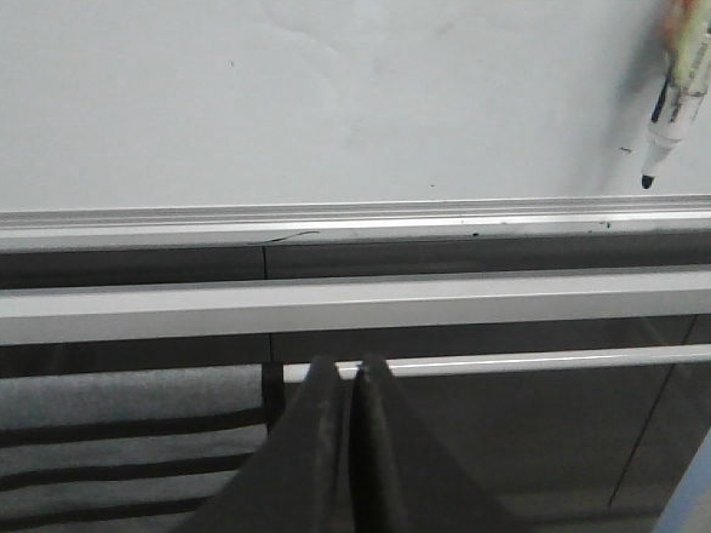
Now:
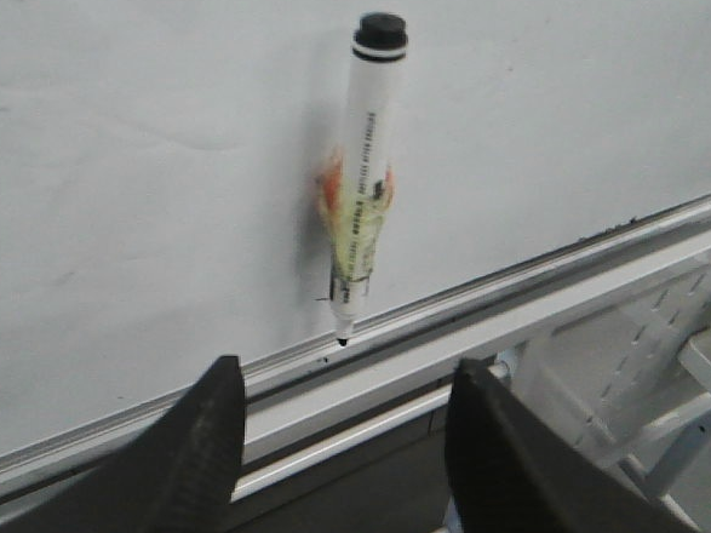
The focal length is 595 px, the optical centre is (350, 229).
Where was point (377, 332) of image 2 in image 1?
[665, 214]
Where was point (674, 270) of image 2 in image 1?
out of view
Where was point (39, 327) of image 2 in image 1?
[409, 74]
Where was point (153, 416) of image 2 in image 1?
[448, 218]
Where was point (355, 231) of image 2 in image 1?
[709, 30]
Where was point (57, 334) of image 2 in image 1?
[418, 88]
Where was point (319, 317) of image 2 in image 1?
[617, 171]
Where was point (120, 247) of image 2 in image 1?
[494, 11]
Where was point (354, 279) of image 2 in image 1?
[689, 91]
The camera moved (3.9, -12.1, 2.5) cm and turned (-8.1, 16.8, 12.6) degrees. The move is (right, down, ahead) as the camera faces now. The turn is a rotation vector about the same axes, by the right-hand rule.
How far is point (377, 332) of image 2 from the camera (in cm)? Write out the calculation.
Same point in image 1: (665, 214)
Lens distortion: small
Without the rotation = (665, 214) rotated by (8.1, -16.8, -12.6) degrees = (453, 90)
Shift in y = 90 - 332 = -242 px
Pixels from centre = 90 - 229 = -139 px
Depth = (focal length * move down - pixels from centre * move ahead) / shift = (595 * (-12.1) - (-139) * 2.5) / (-242) = (-7199.5 - (-347.5)) / (-242) = -6852 / (-242) = 28.3 cm
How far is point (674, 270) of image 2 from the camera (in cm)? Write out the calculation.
Same point in image 1: out of view, so can't triangulate
Estimated depth ~ 40.3 cm
